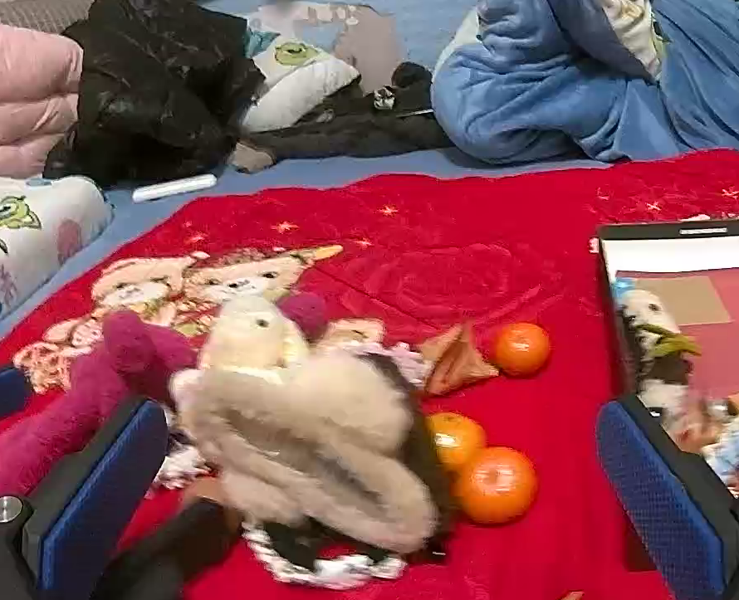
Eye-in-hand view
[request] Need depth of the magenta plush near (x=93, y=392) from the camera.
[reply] 0.272 meters
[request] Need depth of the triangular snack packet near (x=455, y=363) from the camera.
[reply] 0.322 meters
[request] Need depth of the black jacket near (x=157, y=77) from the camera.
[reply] 0.909 meters
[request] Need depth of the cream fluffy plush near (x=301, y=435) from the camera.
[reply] 0.215 meters
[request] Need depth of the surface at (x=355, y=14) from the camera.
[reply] 1.194 meters
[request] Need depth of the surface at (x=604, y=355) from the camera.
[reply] 0.325 meters
